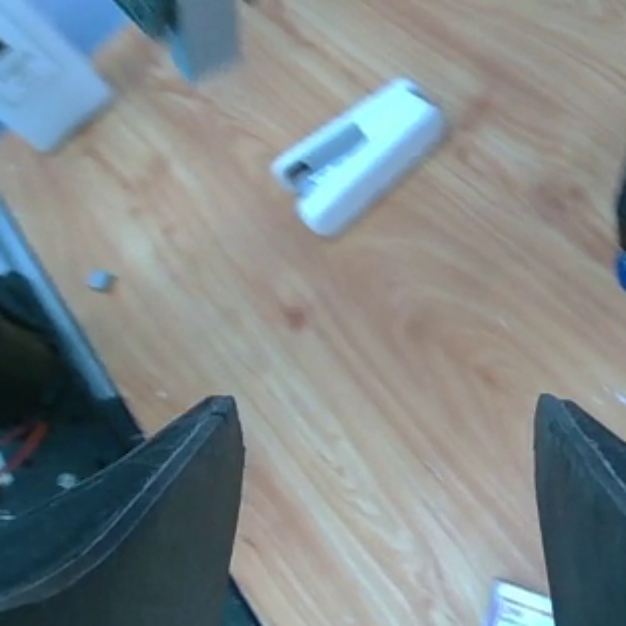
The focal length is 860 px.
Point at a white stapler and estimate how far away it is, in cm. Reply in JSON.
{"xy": [350, 161], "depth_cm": 51.6}
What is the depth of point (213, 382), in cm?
51.9
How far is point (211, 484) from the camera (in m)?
0.123
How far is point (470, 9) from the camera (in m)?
0.575
